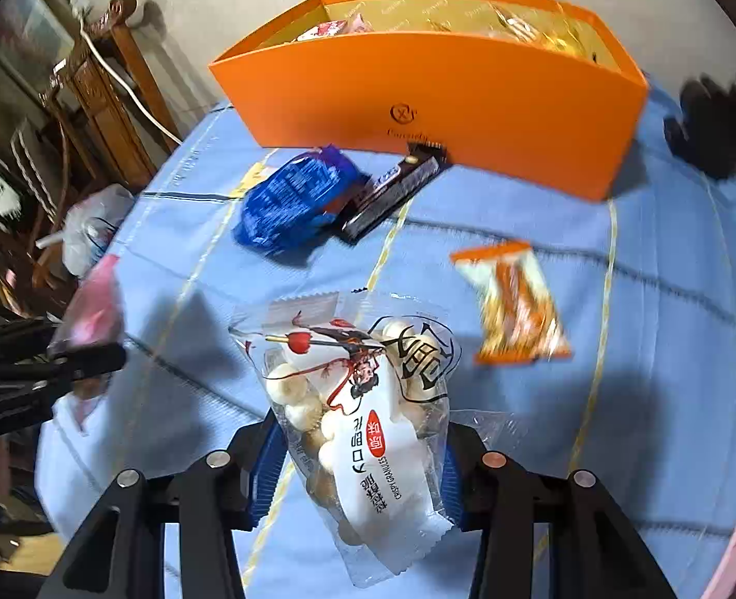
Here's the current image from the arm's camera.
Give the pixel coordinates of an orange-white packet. [517, 307]
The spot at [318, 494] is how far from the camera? In this image, the depth of the spot at [318, 494] is roughly 3.7 inches.
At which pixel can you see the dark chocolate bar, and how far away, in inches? [392, 192], 9.0 inches
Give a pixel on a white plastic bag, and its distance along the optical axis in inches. [92, 228], 23.4 inches
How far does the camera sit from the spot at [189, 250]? The spot at [189, 250] appears at a camera distance of 10.7 inches.
